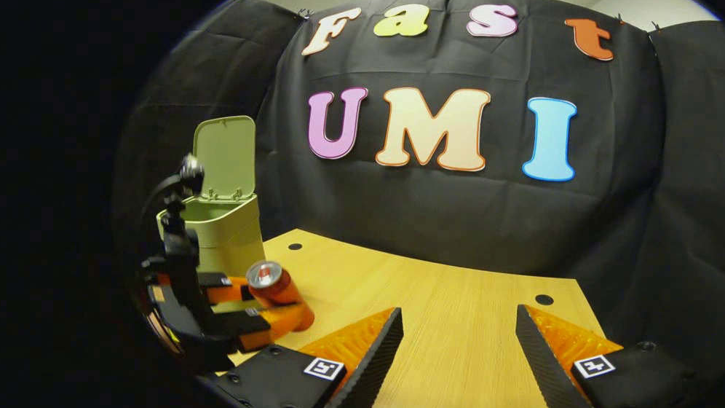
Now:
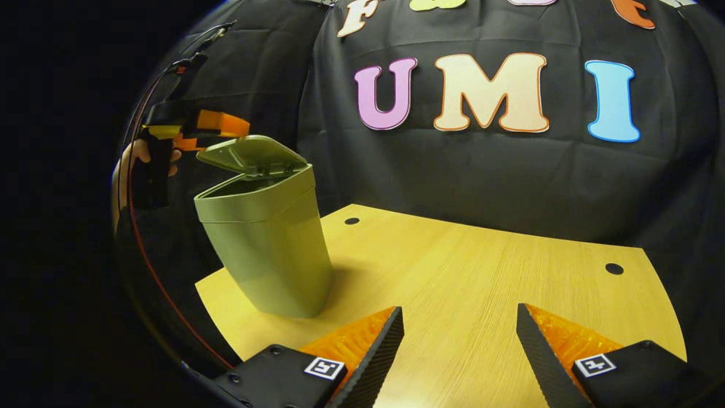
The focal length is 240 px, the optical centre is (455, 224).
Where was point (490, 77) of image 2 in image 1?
[433, 113]
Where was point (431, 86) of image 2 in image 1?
[377, 118]
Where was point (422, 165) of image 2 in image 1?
[362, 196]
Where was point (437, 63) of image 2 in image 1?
[386, 95]
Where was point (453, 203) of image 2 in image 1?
[390, 235]
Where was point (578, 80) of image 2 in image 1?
[519, 118]
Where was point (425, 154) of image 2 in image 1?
[366, 186]
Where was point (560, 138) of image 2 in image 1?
[495, 177]
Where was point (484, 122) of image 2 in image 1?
[423, 159]
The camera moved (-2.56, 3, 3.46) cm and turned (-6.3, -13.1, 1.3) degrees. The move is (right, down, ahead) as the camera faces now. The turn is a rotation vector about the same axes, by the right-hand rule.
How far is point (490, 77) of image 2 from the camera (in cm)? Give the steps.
Match in image 1: (433, 113)
Lens distortion: too large to triangulate
Depth by eye: about 52.0 cm
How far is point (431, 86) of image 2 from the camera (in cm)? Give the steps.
Match in image 1: (377, 118)
Lens distortion: too large to triangulate
Depth by eye: about 58.5 cm
